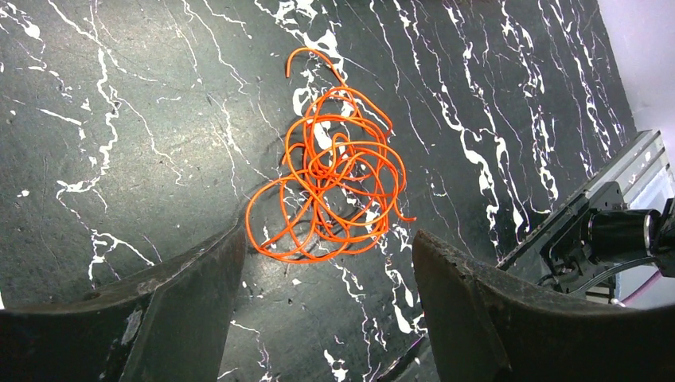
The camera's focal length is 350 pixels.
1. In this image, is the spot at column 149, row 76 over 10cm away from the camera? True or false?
True.
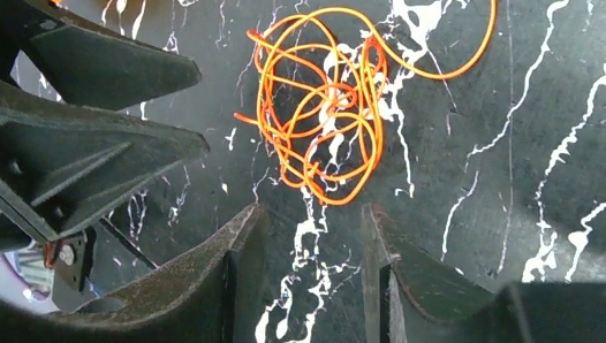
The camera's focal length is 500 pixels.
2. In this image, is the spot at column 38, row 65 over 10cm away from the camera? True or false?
True.
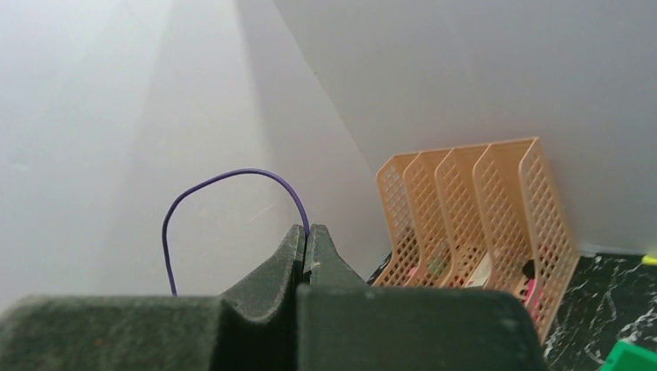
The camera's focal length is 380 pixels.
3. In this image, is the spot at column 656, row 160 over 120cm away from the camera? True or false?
False.
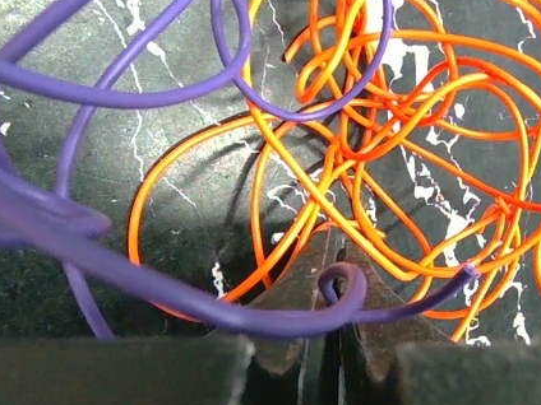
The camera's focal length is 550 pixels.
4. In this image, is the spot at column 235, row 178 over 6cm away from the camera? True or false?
True.
